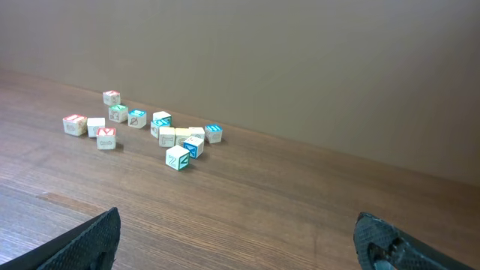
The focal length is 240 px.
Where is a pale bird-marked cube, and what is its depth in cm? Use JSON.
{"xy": [76, 120], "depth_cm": 46.9}
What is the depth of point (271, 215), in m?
0.37
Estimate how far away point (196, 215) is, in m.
0.34
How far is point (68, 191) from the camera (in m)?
0.34
